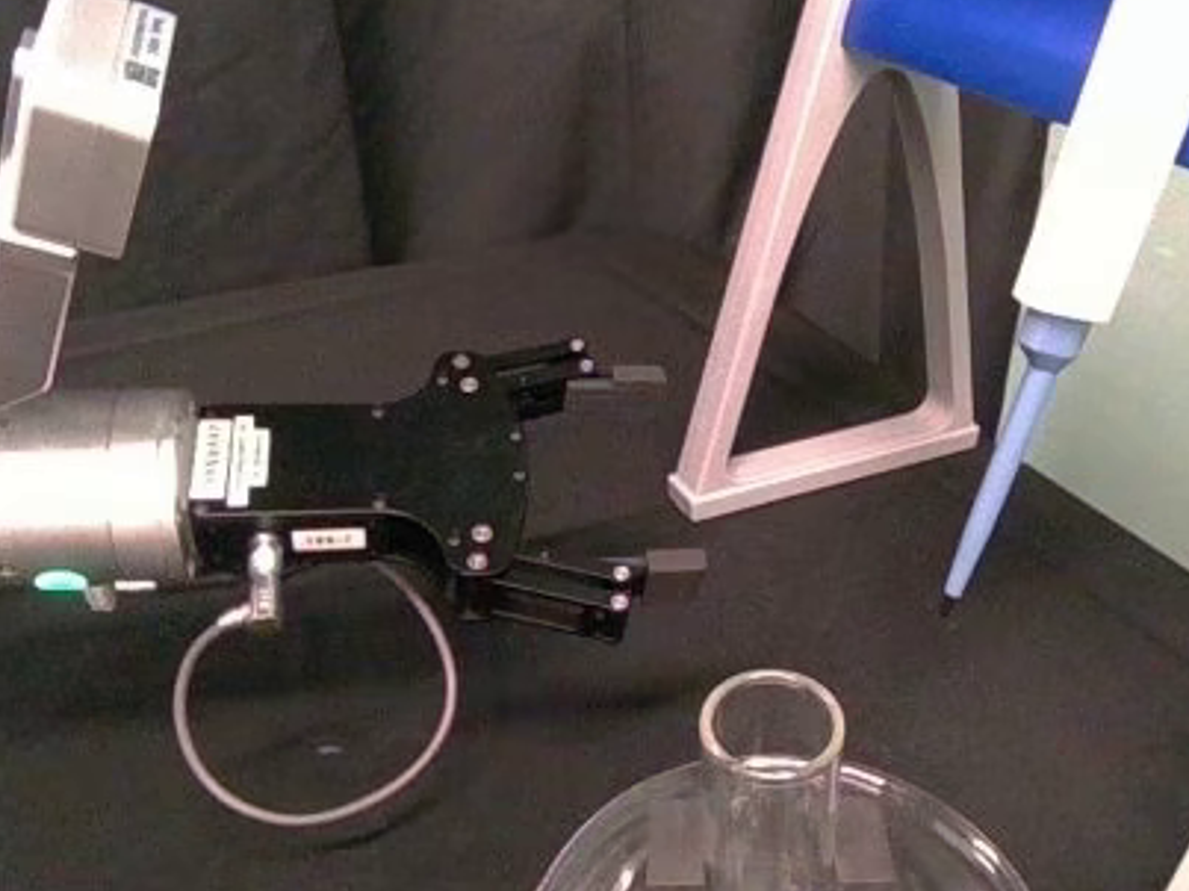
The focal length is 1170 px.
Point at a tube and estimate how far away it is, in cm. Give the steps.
Pixel: (774, 721)
Opposite edges: (706, 870), (833, 870)
Apparent size = 833 − 706 = 127 px
Physical size ≈ 1.6 cm
Depth = focal length × physical size ÷ apparent size = 1170 × 1.6 ÷ 127 = 14.7 cm
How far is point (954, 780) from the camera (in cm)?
40.2
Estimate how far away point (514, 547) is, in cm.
33.6
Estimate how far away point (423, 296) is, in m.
0.735
